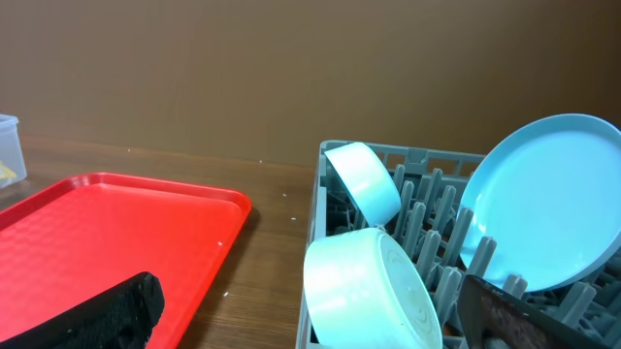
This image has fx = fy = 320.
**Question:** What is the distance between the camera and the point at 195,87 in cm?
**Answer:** 60

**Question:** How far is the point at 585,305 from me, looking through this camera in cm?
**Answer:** 25

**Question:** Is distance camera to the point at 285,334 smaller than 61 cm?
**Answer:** yes

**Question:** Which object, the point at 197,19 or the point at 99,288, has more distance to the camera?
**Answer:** point at 197,19

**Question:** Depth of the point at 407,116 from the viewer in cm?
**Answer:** 59

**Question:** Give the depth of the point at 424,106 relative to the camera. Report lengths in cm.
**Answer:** 58

